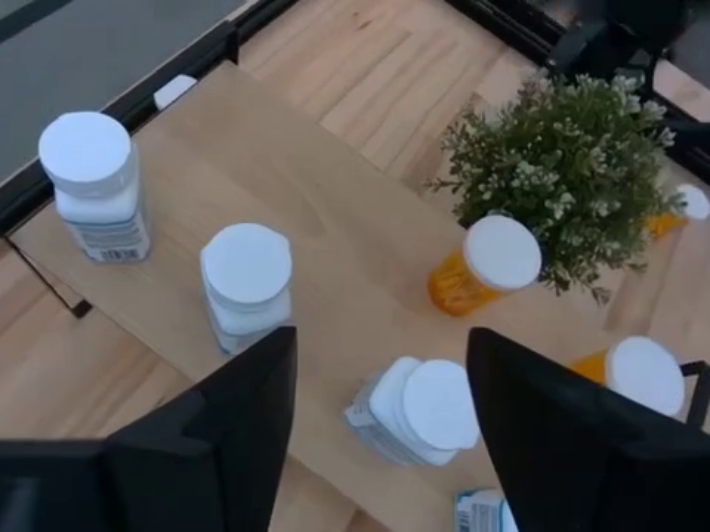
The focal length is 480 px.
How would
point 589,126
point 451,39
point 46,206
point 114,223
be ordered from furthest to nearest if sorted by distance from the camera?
point 451,39, point 589,126, point 46,206, point 114,223

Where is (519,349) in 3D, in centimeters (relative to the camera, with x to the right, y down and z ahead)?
(3.2, 1.6, 9.3)

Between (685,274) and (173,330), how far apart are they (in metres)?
0.609

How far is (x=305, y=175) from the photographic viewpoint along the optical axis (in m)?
0.340

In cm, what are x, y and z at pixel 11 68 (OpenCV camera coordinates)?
(-102.1, -58.6, 139.1)

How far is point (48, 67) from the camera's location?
1.428 meters

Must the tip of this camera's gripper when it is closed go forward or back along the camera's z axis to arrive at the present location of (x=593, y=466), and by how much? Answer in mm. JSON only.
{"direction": "back", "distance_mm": 46}

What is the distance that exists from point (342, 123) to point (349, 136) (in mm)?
19

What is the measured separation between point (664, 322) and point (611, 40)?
1.186 feet

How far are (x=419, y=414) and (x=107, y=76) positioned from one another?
1630mm

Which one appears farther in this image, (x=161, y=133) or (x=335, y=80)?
(x=335, y=80)

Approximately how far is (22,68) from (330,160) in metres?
1.523

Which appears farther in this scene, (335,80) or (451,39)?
(451,39)

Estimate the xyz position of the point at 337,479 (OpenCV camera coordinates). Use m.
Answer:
(-0.010, 0.121, 0.268)

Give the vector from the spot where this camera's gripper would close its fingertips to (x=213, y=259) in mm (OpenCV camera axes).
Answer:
(-72, -23, 106)

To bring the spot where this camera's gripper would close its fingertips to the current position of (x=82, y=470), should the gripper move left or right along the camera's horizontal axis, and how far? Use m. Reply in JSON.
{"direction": "left", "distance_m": 0.027}

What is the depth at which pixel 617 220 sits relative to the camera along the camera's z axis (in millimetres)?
351

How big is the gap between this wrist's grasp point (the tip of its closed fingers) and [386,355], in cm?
19.8

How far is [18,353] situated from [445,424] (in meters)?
0.348

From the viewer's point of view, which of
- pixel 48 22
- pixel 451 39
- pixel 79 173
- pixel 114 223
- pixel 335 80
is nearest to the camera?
pixel 79 173

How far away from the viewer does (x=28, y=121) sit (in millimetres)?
1341

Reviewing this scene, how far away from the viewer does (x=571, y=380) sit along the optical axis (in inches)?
3.10

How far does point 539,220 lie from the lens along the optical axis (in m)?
0.357

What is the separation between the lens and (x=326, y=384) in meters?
0.286

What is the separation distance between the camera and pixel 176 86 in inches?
14.02

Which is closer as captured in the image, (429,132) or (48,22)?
(429,132)

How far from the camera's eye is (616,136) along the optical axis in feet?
1.146
